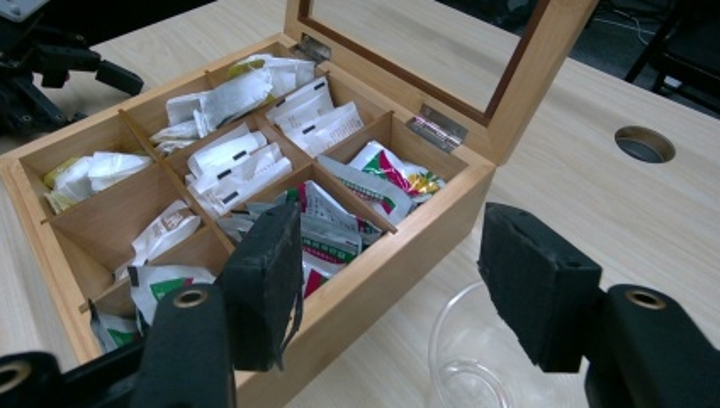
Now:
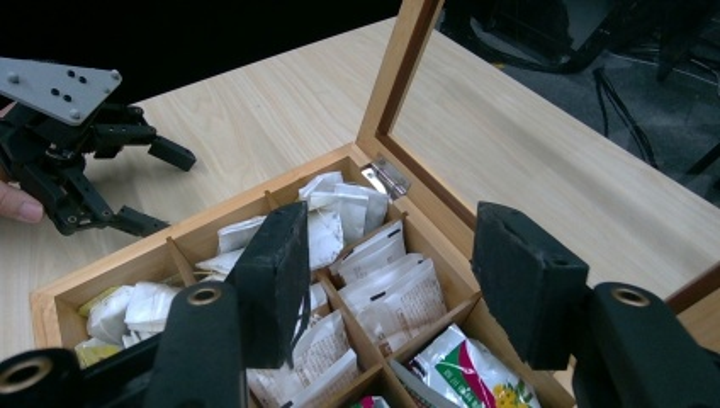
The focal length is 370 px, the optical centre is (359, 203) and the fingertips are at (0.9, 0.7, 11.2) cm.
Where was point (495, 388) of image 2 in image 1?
[409, 176]
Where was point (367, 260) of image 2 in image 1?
[299, 111]
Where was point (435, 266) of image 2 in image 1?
[357, 106]
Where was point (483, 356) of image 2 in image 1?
[399, 159]
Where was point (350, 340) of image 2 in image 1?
[285, 155]
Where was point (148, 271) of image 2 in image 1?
[104, 143]
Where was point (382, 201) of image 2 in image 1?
[310, 69]
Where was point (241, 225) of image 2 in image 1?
[187, 97]
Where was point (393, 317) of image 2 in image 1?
[323, 146]
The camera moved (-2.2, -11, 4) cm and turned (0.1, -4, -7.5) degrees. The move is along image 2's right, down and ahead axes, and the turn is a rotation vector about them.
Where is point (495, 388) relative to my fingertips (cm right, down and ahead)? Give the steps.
Same point in image 1: (409, 176)
Lens distortion: small
With the camera's turn undone = (409, 176) rotated by (-0.1, 4, 7.5) degrees = (439, 185)
Parallax in y = 185 − 388 = -203 px
Pixels from centre = 185 − 203 = -18 px
Depth = (focal length × move down − pixels from centre × move ahead) / parallax = (370 × (-11) − (-18) × 4) / (-203) = (-4070 − (-72)) / (-203) = -3998 / (-203) = 19.7 cm
Right of the camera = (x − centre x) × depth / focal length = (495 − 359) × 19.7 / 370 = 7.2 cm
Down from the camera = (y − centre y) × depth / focal length = (388 − 203) × 19.7 / 370 = 9.8 cm
Offset = (right, down, depth) − fingertips = (7.2, 9.8, 19.7) − (0.9, 0.7, 11.2) = (6.3, 9.1, 8.5) cm
Is that point where the fingertips would close? no
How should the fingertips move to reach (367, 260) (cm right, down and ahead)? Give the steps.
Same point in image 1: (299, 111)
Lens distortion: small
With the camera's turn undone = (299, 111) rotated by (-0.1, 4, 7.5) degrees = (338, 107)
Parallax in y = 107 − 260 = -153 px
Pixels from centre = 107 − 203 = -96 px
Depth = (focal length × move down − pixels from centre × move ahead) / parallax = (370 × (-11) − (-96) × 4) / (-153) = (-4070 − (-384)) / (-153) = -3686 / (-153) = 24.1 cm
Right of the camera = (x − centre x) × depth / focal length = (367 − 359) × 24.1 / 370 = 0.5 cm
Down from the camera = (y − centre y) × depth / focal length = (260 − 203) × 24.1 / 370 = 3.7 cm
Offset = (right, down, depth) − fingertips = (0.5, 3.7, 24.1) − (0.9, 0.7, 11.2) = (-0.4, 3.0, 12.9) cm
Is that point where the fingertips would close? no
